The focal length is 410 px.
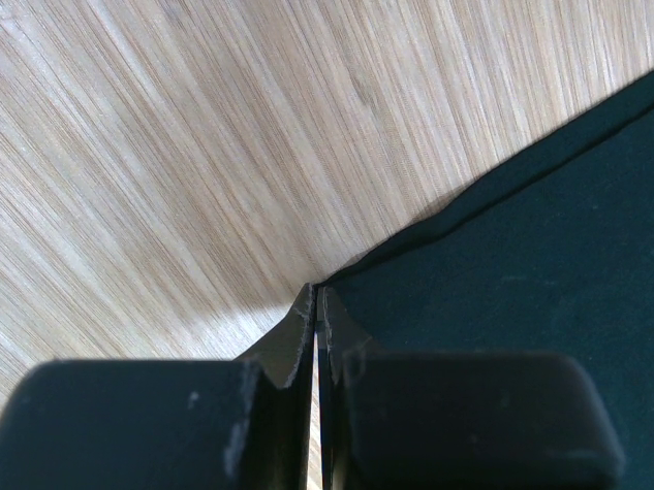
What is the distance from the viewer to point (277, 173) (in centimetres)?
13.5

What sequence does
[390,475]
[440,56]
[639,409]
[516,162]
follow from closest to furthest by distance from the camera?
[390,475], [440,56], [516,162], [639,409]

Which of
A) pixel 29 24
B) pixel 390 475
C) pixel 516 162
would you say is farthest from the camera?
pixel 516 162

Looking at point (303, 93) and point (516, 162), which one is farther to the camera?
point (516, 162)

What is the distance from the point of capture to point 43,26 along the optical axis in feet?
0.350

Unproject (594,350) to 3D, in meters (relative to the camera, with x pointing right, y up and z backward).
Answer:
(0.135, -0.053, -0.202)

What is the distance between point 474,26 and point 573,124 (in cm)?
5.8

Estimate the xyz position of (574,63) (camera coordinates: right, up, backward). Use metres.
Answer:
(0.091, 0.067, -0.148)

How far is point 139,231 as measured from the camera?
0.426ft

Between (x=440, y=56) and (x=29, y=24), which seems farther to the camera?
(x=440, y=56)

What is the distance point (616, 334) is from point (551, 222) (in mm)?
84

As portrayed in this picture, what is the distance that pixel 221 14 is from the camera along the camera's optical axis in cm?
11.6

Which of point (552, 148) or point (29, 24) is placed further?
point (552, 148)

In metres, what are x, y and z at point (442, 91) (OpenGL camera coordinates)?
(0.040, 0.053, -0.139)

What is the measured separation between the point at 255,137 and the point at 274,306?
0.200 feet

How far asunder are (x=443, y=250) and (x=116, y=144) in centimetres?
12.1

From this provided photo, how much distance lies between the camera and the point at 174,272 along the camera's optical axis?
5.40 inches

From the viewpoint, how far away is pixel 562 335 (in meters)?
0.194

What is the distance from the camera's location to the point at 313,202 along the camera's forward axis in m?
0.141

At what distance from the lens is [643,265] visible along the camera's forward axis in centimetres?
19.0

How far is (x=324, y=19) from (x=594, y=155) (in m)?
0.119

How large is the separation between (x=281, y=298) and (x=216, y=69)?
8.0cm

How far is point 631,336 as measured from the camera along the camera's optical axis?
0.205 metres
